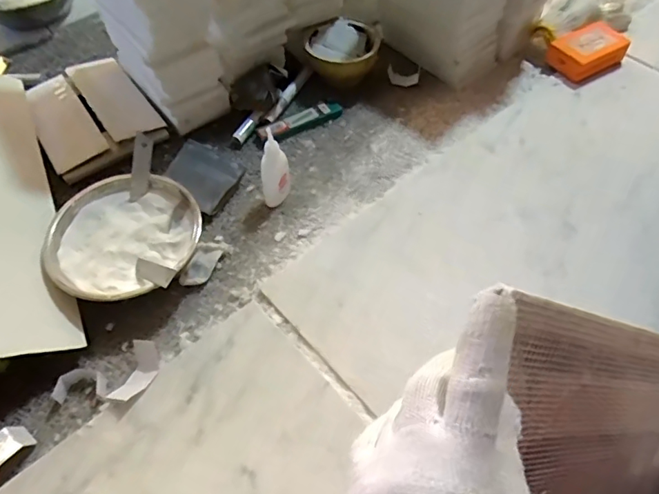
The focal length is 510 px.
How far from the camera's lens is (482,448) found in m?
0.211

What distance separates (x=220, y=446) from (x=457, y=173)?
0.371 meters

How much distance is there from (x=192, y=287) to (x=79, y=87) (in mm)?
340

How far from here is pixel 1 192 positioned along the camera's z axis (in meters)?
0.511

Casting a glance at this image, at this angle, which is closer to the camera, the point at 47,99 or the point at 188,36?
the point at 188,36

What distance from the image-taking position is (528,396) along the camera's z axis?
0.274 meters

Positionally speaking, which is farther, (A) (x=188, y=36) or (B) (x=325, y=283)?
(A) (x=188, y=36)

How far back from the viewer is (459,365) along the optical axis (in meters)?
0.224

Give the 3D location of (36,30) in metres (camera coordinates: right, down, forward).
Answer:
(-0.443, -0.326, 0.766)

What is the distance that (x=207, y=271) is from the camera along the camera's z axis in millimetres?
519

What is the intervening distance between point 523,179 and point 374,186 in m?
0.167

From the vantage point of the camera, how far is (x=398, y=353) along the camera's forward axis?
46.5cm

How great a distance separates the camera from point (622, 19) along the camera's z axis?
71.9 cm

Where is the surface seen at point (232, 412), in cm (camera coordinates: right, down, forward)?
(-8.3, 14.0, 43.1)

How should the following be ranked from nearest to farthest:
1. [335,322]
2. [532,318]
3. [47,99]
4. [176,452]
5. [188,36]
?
1. [532,318]
2. [176,452]
3. [335,322]
4. [188,36]
5. [47,99]

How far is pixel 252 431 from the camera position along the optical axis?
0.423 m

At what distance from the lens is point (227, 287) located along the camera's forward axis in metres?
0.514

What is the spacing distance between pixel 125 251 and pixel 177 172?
0.112m

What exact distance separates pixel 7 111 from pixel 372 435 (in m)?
0.570

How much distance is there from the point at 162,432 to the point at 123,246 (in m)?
0.189

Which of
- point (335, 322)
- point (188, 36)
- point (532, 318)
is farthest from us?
point (188, 36)

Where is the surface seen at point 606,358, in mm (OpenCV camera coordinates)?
(174, 70, 319)

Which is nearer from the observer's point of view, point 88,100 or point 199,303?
point 199,303
